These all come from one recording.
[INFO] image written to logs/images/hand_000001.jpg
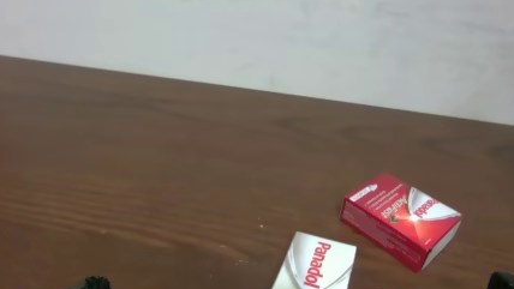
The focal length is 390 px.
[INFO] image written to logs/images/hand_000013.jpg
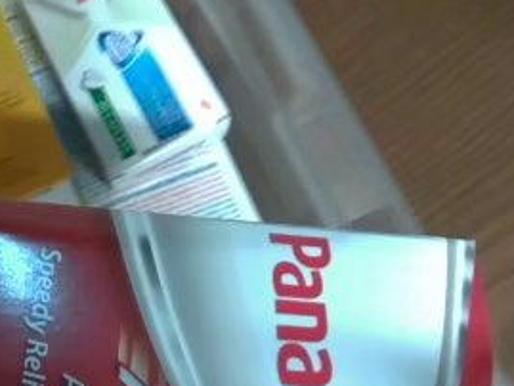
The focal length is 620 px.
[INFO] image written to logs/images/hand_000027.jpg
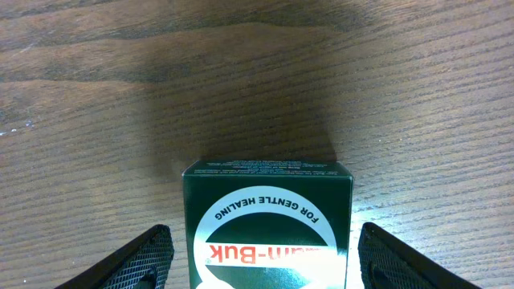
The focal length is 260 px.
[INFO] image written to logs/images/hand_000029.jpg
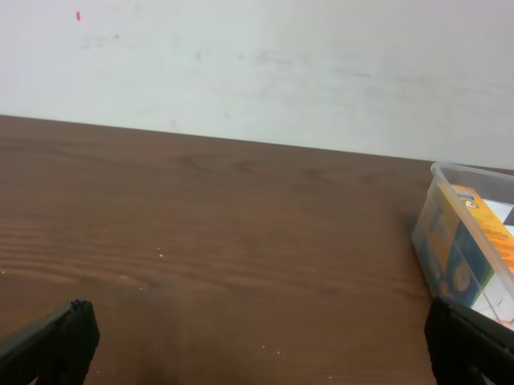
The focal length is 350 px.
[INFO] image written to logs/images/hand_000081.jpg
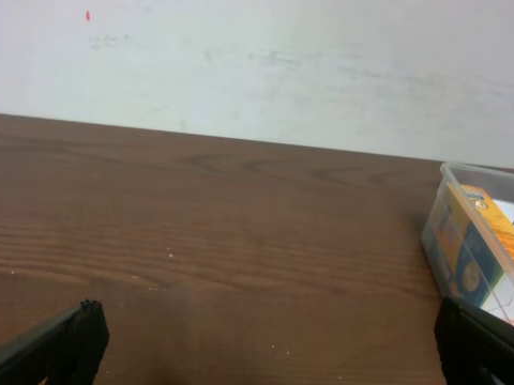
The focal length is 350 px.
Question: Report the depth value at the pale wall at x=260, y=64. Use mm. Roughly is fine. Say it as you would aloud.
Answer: Five hundred forty-six millimetres

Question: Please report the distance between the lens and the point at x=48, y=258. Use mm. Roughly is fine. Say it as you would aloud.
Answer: Three hundred twenty-four millimetres

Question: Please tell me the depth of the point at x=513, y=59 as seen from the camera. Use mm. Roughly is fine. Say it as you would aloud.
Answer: Five hundred sixty-one millimetres

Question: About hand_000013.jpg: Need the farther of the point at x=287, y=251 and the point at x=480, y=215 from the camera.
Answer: The point at x=480, y=215

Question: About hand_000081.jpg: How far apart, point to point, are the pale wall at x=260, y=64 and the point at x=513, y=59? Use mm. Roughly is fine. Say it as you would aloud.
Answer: Four hundred seventeen millimetres

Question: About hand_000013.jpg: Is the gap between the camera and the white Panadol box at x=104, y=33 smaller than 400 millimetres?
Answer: Yep

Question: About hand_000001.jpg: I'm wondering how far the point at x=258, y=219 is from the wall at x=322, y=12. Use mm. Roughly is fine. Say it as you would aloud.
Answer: Three hundred twenty-five millimetres

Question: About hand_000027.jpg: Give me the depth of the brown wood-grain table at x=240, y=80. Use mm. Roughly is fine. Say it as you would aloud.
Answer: One hundred thirteen millimetres

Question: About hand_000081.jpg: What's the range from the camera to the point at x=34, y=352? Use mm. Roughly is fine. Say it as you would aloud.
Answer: Seventy-two millimetres

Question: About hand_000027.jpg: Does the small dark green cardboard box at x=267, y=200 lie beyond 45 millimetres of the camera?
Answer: Yep

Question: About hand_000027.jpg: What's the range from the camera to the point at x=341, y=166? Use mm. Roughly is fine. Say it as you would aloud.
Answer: One hundred eleven millimetres

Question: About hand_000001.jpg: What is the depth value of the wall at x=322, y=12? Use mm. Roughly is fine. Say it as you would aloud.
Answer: Five hundred forty-three millimetres

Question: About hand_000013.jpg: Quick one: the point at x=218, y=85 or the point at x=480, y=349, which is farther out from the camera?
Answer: The point at x=218, y=85

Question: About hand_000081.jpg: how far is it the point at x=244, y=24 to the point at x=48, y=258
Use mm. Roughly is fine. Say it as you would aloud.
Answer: Four hundred four millimetres

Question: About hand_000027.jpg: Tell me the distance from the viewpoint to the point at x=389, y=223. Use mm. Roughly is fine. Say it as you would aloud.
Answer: One hundred twenty-two millimetres

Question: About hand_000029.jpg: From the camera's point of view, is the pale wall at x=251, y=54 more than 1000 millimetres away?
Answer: Nope

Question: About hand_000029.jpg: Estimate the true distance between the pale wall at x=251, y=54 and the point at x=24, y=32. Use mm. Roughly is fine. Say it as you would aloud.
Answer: Three hundred thirty-one millimetres

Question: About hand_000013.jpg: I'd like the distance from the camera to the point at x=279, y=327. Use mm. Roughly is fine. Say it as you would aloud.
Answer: Eighty-two millimetres

